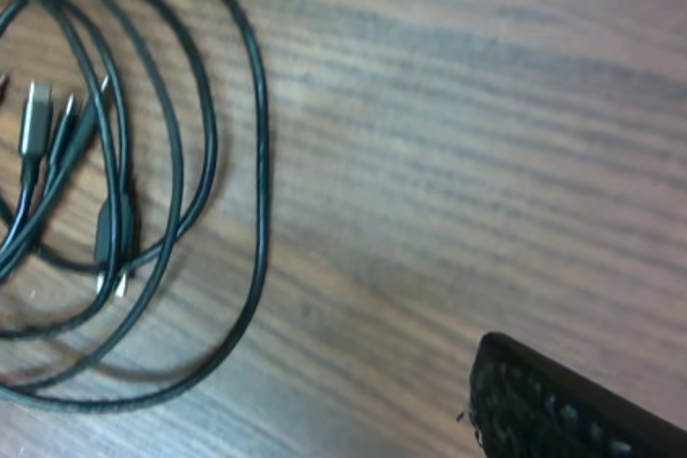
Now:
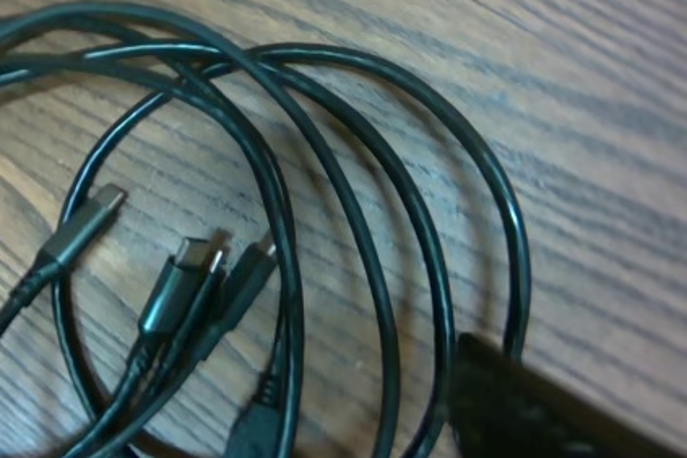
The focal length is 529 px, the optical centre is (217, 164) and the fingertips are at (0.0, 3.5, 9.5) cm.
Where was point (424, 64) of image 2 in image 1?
out of view
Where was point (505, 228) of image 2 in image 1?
[243, 39]
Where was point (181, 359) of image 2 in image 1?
[56, 174]
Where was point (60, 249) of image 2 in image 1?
out of view
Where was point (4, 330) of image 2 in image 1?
out of view
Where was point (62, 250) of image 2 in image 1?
out of view
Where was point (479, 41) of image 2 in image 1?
out of view
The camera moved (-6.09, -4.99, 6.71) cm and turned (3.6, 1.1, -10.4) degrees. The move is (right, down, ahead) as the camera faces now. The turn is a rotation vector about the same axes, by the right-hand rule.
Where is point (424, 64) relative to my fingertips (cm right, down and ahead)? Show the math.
In image 1: out of view, so can't triangulate
Depth ~ 15.8 cm
Right of the camera = (x - centre x) * depth / focal length = (424 - 217) * 15.8 / 529 = 6.2 cm
Down from the camera = (y - centre y) * depth / focal length = (64 - 164) * 15.8 / 529 = -3.0 cm
From the fingertips = (right, down, depth) - fingertips = (6.2, -3.0, 15.8) - (0.0, 3.5, 9.5) = (6.2, -6.5, 6.3) cm
Between the fingers? no
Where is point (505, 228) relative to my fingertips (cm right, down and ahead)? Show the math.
In image 1: (243, 39)
Lens distortion: small
With the camera's turn undone = (243, 39) rotated by (-3.6, -1.1, 10.4) degrees = (251, 79)
Disparity in x = 251 - 505 = -254 px
Pixels from centre = 251 - 217 = 34 px
Depth = (focal length * move right - pixels from centre * move ahead) / disparity = (529 * (-6.09) - 34 * 6.71) / (-254) = (-3221.61 - 228.14) / (-254) = -3449.75 / (-254) = 13.6 cm
Right of the camera = (x - centre x) * depth / focal length = (505 - 217) * 13.6 / 529 = 7.4 cm
Down from the camera = (y - centre y) * depth / focal length = (228 - 164) * 13.6 / 529 = 1.6 cm
From the fingertips = (right, down, depth) - fingertips = (7.4, 1.6, 13.6) - (0.0, 3.5, 9.5) = (7.4, -1.9, 4.1) cm
Between the fingers? no
